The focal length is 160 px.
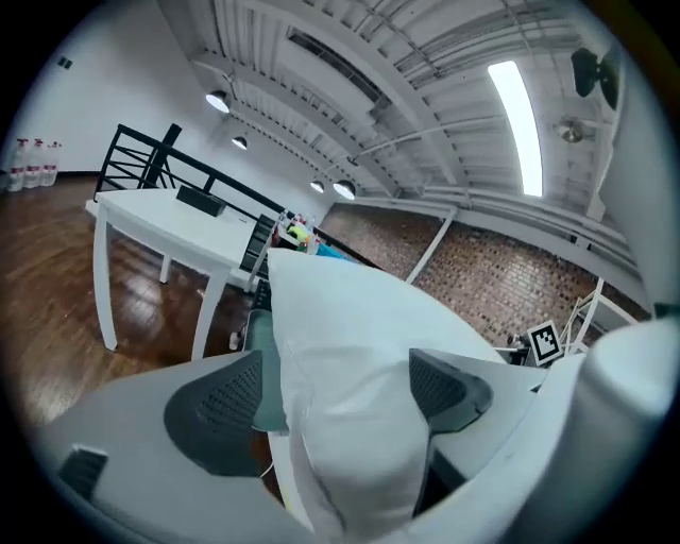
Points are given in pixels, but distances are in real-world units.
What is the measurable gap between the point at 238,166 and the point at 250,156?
50.9cm

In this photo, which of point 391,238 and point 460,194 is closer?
point 460,194

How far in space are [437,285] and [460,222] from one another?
1151 mm

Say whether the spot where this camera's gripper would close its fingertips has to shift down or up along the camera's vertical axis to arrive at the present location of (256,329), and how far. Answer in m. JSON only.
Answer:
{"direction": "down", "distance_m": 0.060}

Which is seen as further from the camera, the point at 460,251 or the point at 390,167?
the point at 390,167

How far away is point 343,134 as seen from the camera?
2750 mm

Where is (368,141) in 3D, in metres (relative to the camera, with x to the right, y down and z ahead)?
(0.570, -2.585, 2.701)

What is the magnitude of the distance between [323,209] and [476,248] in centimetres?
528.0

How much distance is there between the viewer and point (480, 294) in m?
1.694

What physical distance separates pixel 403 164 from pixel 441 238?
1657 mm

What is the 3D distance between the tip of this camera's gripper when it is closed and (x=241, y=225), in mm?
1041

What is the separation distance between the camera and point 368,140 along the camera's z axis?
266.4 centimetres

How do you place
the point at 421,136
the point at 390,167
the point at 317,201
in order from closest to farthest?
the point at 421,136 → the point at 390,167 → the point at 317,201

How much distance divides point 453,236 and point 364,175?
3.099m

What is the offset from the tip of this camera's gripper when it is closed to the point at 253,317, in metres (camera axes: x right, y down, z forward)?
(-0.179, 0.040, 0.180)

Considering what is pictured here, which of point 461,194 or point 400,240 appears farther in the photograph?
point 400,240

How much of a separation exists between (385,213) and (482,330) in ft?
10.905

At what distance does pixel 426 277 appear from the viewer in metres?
2.423

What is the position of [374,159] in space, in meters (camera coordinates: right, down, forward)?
(0.793, -2.525, 3.209)

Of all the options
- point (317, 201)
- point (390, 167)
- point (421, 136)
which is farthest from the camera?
point (317, 201)

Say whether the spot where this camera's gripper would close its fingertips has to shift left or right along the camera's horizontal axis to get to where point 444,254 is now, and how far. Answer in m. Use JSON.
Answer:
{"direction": "right", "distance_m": 1.673}

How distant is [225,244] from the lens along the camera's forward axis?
519 mm

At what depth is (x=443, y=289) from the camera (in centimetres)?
213.2

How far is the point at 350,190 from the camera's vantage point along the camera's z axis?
9.758 feet

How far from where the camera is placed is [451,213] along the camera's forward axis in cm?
228.9

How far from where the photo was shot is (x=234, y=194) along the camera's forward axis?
4452mm

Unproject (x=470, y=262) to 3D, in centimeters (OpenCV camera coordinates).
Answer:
(187.8, -10.5, 194.7)
